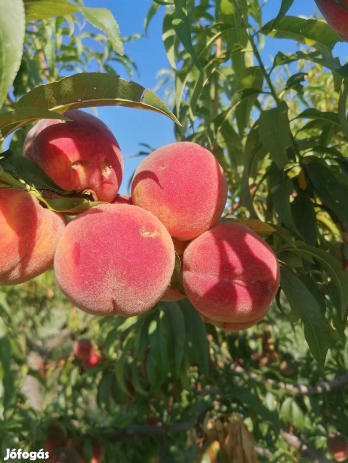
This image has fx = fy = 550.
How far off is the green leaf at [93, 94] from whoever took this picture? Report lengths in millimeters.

336 mm

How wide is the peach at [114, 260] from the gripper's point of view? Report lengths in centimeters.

7.1 cm

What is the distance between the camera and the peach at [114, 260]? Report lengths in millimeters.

336 mm

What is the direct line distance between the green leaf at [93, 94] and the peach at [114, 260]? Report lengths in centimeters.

10.2 cm

